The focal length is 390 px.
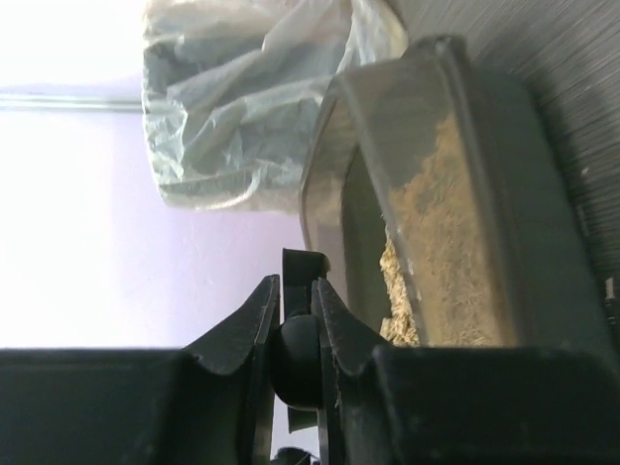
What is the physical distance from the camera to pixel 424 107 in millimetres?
191

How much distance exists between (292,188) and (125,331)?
627 millimetres

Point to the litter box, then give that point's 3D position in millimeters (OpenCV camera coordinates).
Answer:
(506,193), at (86, -17, 172)

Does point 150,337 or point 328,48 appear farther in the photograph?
point 150,337

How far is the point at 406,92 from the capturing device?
0.637 ft

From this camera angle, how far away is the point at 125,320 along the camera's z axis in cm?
88.0

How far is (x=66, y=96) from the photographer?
92.4 centimetres

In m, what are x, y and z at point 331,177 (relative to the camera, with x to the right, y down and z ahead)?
(0.022, -0.054, 0.388)

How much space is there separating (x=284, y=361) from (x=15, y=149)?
3.587 ft

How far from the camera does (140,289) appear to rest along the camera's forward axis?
0.894 meters

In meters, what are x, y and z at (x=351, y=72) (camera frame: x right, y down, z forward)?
(0.022, -0.086, 0.211)

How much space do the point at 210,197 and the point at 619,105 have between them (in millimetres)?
401

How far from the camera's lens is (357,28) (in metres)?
0.416

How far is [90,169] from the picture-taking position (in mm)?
924

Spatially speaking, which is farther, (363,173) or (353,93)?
(363,173)

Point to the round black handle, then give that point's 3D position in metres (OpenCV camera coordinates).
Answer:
[300,357], at (-0.003, 0.032, 0.099)

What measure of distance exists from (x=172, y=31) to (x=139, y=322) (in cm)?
68.4

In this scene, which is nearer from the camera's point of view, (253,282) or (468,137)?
(468,137)

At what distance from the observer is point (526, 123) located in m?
0.205
